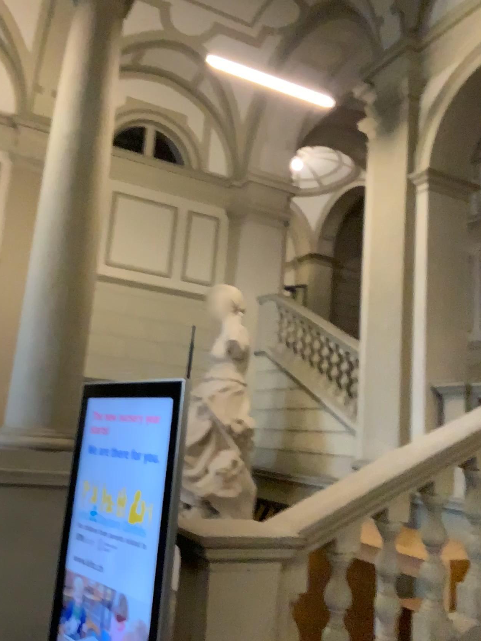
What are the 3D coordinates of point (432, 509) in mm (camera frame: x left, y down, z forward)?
(-902, 886, 2907)

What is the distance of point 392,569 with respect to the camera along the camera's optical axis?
277cm

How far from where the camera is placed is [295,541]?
2.45 m

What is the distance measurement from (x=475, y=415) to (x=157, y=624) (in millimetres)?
1874

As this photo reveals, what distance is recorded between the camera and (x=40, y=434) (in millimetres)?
4484

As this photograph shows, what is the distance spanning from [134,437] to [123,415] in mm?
122

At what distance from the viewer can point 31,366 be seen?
15.0 ft

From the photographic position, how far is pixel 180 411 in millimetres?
2168

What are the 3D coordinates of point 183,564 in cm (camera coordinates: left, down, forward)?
(21, 90, 231)

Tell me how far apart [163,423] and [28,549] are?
268 cm

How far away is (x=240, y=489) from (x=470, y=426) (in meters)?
1.19

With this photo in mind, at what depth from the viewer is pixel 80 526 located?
2527 millimetres

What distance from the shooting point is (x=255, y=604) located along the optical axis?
2343 mm

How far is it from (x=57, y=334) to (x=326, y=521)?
2.93 metres

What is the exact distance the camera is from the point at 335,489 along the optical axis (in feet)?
8.63

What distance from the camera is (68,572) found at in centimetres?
252

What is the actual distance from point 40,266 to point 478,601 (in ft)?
12.0

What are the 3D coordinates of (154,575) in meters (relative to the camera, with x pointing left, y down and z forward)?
(0.29, 0.85, 2.08)
